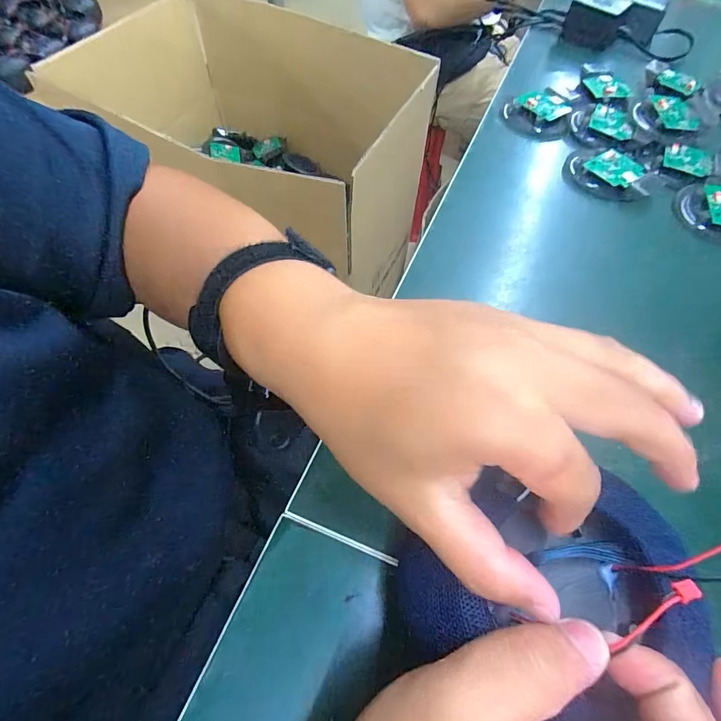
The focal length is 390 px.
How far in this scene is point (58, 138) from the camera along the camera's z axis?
23.0 centimetres

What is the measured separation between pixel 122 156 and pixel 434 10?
3.070 ft

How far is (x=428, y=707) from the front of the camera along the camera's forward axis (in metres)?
0.12

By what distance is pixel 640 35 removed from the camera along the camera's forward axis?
2.037 ft

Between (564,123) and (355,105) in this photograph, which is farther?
(355,105)

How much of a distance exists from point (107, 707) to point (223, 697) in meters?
0.09

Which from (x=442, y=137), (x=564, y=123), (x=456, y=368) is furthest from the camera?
(x=442, y=137)

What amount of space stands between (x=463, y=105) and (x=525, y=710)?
3.996 ft

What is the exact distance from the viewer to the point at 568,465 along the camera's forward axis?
0.12 m

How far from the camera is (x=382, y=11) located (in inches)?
37.93

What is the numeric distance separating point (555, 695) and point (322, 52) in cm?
99.1

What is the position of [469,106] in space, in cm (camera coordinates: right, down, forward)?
(29.1, -66.9, 102.6)

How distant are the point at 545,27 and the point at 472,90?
1.164ft

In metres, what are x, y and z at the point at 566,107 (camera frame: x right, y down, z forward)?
(0.273, -0.333, 0.505)

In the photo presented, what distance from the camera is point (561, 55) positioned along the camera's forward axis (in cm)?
65.6

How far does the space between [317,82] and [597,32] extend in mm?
534

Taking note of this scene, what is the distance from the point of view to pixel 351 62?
772 mm

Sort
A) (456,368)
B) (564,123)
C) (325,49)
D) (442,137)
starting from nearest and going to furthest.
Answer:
1. (456,368)
2. (564,123)
3. (325,49)
4. (442,137)

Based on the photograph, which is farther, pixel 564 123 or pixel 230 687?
pixel 564 123

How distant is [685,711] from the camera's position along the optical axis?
11.3cm

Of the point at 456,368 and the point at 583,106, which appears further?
the point at 583,106

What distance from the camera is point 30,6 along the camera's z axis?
129.5cm

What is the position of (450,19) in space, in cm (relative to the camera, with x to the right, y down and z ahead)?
(20.3, -75.3, 86.5)
